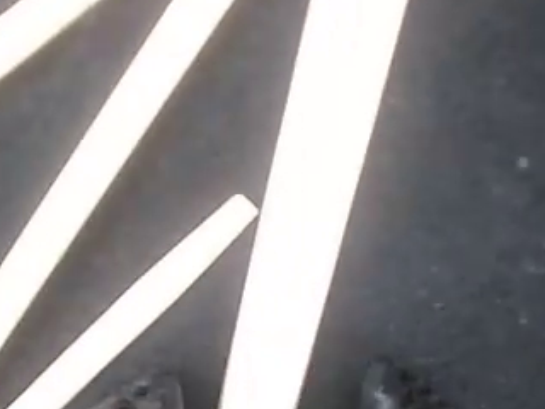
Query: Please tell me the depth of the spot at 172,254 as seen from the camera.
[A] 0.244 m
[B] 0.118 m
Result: [B]
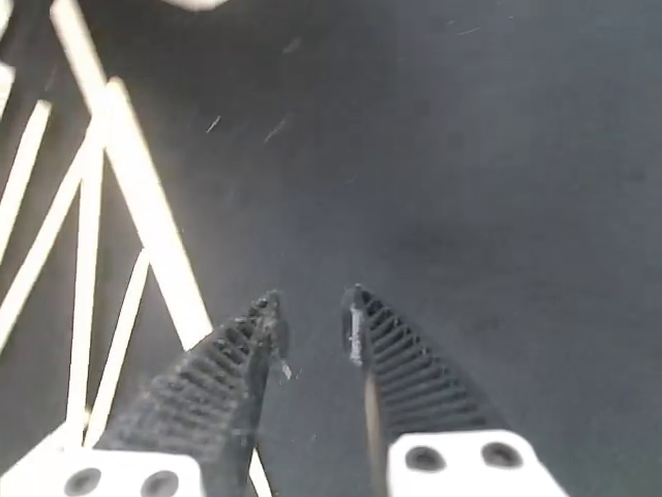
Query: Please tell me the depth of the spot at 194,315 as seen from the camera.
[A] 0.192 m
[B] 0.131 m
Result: [A]
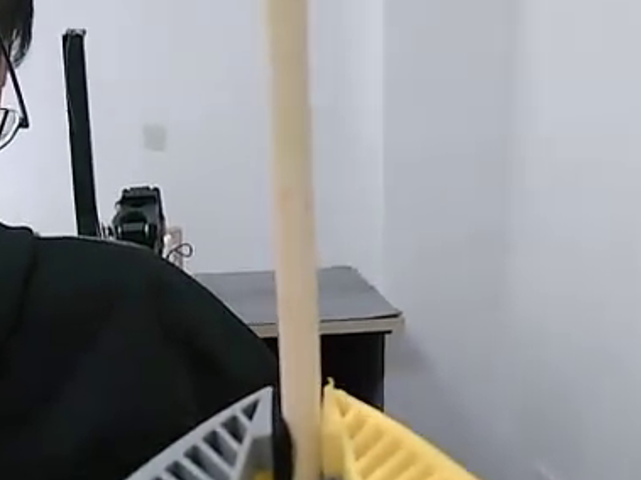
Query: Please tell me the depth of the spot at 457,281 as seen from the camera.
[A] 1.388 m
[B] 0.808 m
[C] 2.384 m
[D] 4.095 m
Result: [A]
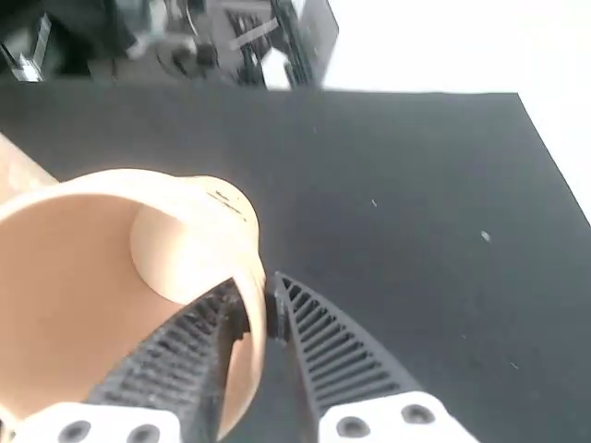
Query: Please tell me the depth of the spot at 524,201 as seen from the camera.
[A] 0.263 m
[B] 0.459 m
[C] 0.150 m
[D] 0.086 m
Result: [B]
